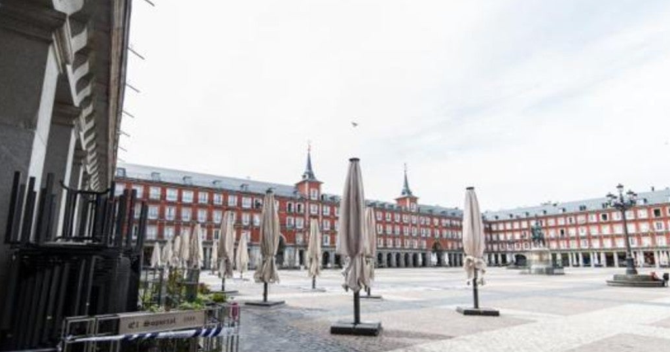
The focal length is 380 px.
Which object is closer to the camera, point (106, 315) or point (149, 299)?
point (106, 315)

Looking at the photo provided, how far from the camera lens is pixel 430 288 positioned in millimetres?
20509

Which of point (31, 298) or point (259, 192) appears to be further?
point (259, 192)

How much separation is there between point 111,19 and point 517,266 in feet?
241

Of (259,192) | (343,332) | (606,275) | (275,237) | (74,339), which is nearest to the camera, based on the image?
(74,339)

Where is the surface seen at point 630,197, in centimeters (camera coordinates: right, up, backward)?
(2330, -176, -3082)

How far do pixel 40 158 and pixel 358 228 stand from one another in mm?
6027

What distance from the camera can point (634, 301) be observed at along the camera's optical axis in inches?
565

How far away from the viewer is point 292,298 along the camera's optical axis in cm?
1524

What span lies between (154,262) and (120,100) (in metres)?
25.3

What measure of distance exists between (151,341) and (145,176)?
5749cm

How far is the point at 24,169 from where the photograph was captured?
3847mm

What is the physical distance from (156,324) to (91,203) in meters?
1.64

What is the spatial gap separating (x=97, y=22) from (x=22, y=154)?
2.55 metres

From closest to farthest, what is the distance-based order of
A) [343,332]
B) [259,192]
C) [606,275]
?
[343,332], [606,275], [259,192]

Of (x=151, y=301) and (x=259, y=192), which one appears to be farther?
(x=259, y=192)

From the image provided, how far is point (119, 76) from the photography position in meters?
7.13

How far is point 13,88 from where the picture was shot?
13.3 feet

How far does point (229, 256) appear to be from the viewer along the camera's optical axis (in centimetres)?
1659

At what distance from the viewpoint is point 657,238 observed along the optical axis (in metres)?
73.4

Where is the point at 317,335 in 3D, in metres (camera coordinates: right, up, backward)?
(-0.38, -3.30, -7.90)

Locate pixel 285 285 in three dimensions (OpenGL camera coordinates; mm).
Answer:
(-2992, -6594, -22889)

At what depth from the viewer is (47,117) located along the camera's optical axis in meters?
4.57
